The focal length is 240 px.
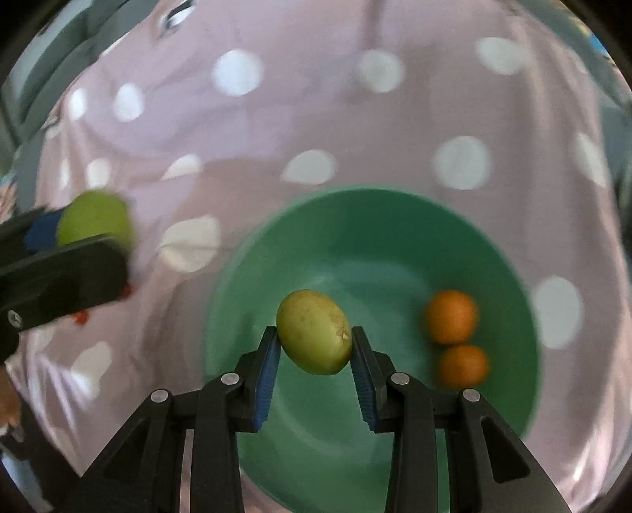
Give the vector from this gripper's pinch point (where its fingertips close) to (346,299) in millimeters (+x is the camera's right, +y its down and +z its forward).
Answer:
(23, -14, 59)

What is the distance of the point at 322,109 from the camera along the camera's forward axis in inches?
11.03

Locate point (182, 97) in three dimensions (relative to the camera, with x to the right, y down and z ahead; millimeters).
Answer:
(-191, -250, 246)

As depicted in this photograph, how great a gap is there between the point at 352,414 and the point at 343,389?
2.1cm

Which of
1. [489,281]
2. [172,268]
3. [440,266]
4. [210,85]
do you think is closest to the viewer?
[489,281]

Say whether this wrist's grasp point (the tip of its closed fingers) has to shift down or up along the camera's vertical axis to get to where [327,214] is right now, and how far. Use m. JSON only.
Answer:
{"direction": "up", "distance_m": 0.074}

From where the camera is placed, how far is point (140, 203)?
0.969ft

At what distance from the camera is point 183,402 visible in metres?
0.07

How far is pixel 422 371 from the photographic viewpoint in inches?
6.27

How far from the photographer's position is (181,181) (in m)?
0.29

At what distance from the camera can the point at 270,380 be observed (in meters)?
0.09

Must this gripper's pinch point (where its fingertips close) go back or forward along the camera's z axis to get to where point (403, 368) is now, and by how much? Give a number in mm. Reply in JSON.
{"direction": "forward", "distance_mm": 34}

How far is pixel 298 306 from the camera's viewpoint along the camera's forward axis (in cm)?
11.1

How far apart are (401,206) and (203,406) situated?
0.528 ft

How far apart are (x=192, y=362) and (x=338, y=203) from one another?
0.557ft

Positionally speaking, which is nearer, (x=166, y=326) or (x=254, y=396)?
(x=254, y=396)

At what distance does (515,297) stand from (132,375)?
29.0cm

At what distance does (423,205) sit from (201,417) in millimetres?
171

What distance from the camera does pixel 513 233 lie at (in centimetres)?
18.4

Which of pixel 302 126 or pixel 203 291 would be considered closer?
pixel 203 291

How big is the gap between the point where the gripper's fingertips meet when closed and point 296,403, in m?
0.07

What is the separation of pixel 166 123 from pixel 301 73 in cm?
21.7

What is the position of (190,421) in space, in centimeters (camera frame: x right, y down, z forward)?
(-4.1, 5.0, 6.1)

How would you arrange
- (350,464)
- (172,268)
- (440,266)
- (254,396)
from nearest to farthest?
1. (254,396)
2. (350,464)
3. (440,266)
4. (172,268)

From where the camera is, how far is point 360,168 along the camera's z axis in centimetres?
28.6

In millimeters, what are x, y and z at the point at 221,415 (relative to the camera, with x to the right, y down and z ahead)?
(-28, 44, 60)

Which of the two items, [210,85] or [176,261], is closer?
[176,261]
